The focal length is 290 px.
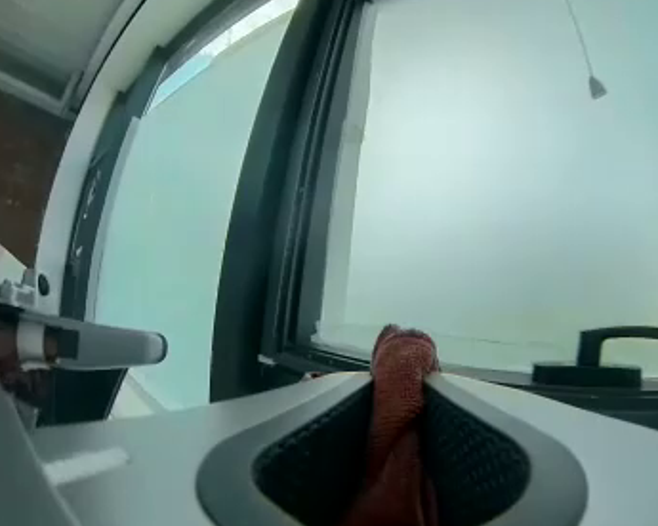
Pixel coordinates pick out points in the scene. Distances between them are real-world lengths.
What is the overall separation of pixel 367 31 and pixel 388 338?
68.2 centimetres

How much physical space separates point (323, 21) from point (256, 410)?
26.94 inches

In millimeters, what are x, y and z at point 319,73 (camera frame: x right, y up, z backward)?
(-31, 342, -468)

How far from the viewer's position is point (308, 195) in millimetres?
463

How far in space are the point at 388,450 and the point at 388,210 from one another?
0.381 meters

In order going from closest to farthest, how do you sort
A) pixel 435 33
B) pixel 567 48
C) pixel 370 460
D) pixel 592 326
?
pixel 370 460 → pixel 592 326 → pixel 567 48 → pixel 435 33

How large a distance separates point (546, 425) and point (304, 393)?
0.225 feet

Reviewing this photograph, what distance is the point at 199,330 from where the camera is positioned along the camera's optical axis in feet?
2.535

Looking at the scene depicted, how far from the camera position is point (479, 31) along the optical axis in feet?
1.207

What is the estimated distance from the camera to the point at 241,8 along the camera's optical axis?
1115mm

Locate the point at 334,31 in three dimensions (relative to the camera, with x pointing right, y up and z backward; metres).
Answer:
(-0.010, 0.463, -0.483)

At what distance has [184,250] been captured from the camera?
2.904ft

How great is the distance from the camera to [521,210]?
308 mm

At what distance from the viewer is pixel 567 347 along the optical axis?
0.255m

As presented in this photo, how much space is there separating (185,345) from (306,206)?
2.006 ft

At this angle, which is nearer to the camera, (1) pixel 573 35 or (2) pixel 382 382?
(2) pixel 382 382

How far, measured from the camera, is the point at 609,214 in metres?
0.236

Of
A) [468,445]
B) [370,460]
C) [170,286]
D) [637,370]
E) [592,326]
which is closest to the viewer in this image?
[468,445]

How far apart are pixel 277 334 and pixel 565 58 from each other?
2.008 ft

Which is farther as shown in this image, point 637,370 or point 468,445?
point 637,370

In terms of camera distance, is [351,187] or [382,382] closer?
[382,382]

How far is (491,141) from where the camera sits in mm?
342

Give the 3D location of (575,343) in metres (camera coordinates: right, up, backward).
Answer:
(0.274, -0.102, -0.250)
